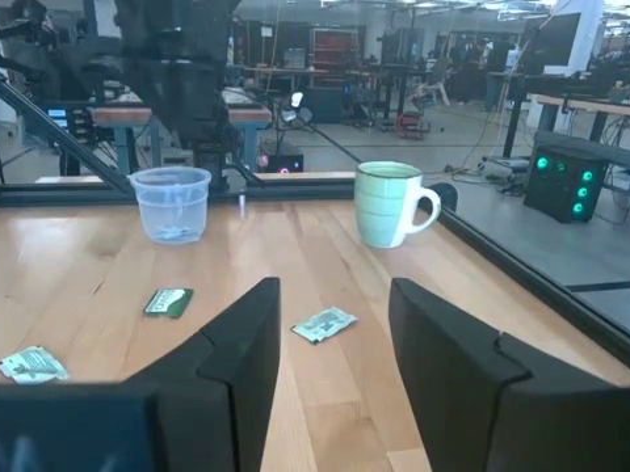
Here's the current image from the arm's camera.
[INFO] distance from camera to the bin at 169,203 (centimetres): 56.0
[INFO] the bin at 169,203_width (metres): 0.088
